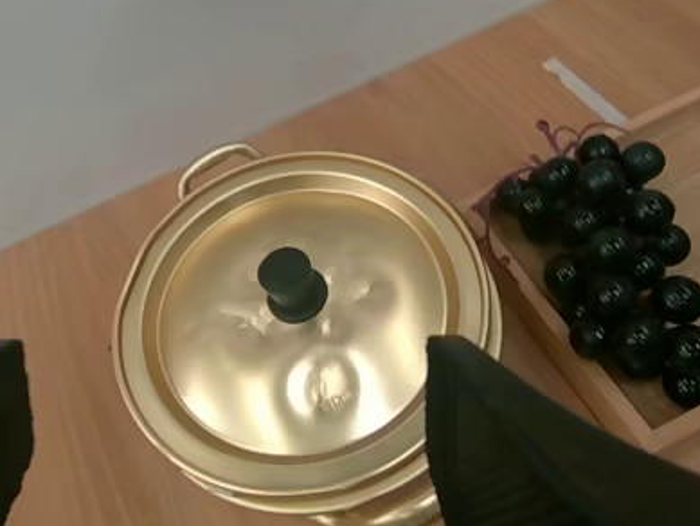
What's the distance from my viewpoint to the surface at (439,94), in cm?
Around 48.3 cm.
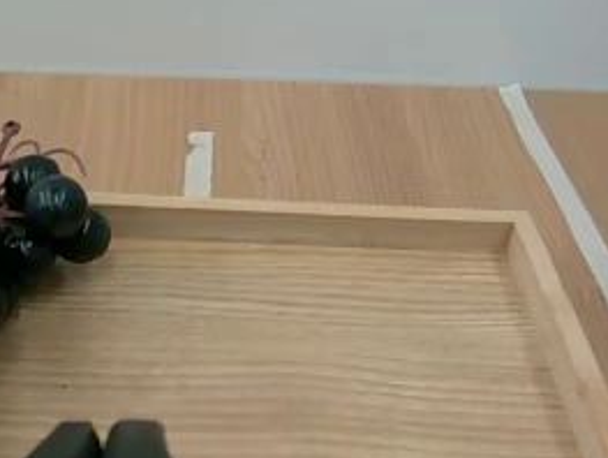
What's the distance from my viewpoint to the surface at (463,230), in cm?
Around 35.0 cm.
